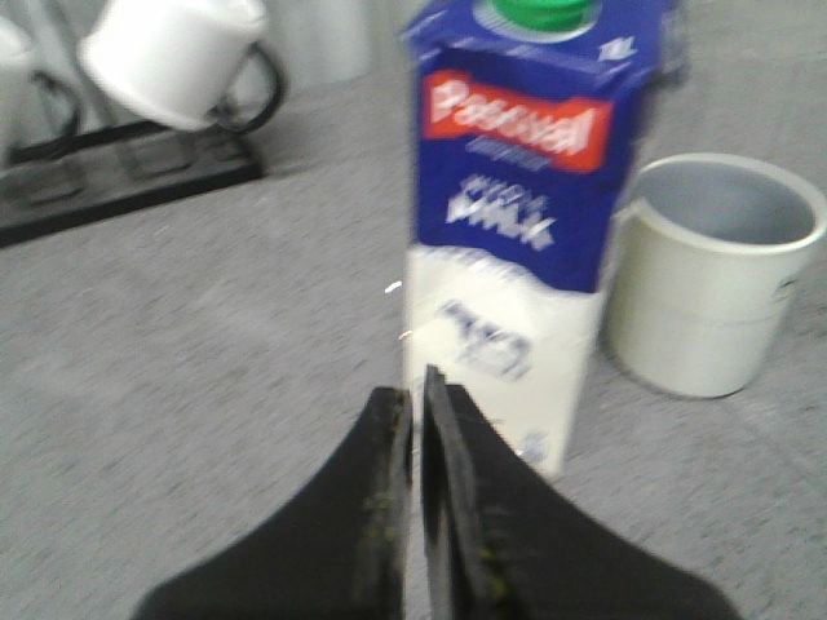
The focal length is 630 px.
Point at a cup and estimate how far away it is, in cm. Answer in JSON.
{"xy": [713, 288], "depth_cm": 26.9}
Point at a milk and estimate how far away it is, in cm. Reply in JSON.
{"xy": [523, 220], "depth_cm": 20.6}
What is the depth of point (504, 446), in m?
0.094
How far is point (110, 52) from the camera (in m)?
0.403
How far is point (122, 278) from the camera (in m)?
0.406
